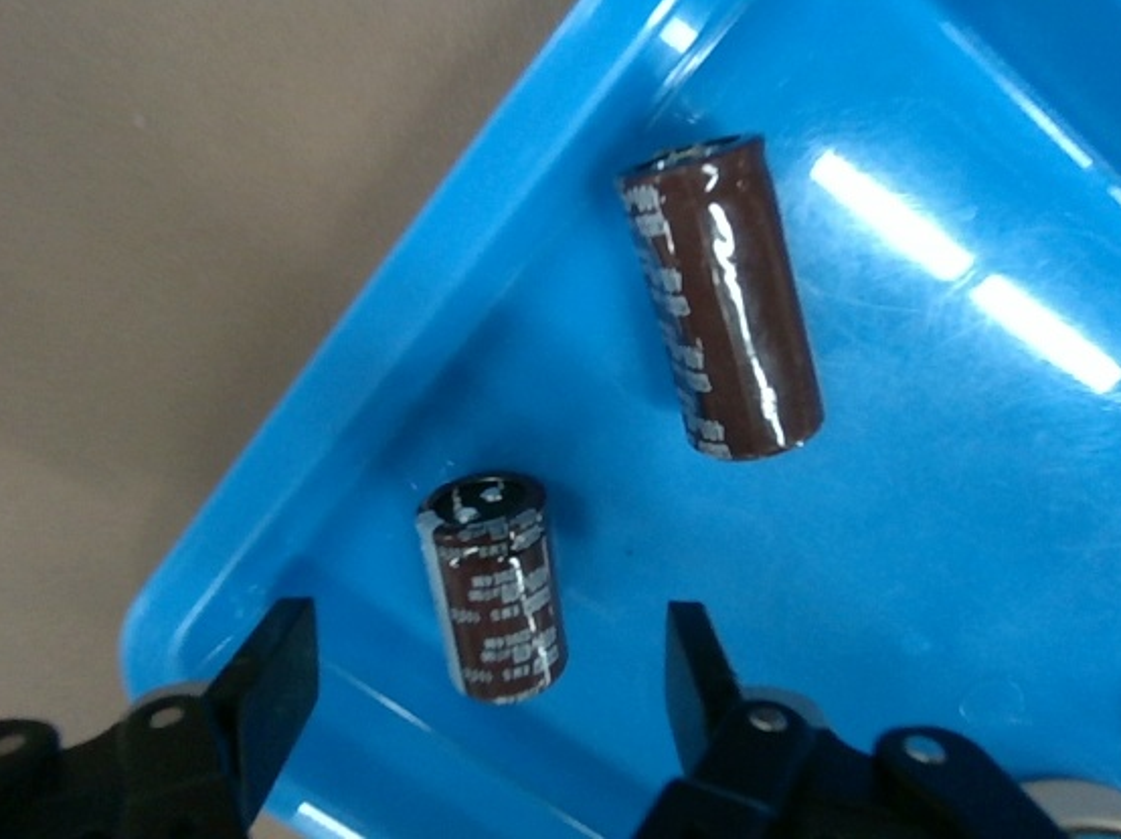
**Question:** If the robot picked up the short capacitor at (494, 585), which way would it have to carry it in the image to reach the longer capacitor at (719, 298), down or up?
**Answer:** up

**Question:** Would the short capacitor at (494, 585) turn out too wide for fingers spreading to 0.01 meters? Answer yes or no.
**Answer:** yes

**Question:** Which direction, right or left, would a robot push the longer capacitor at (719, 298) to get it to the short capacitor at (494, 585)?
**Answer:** left

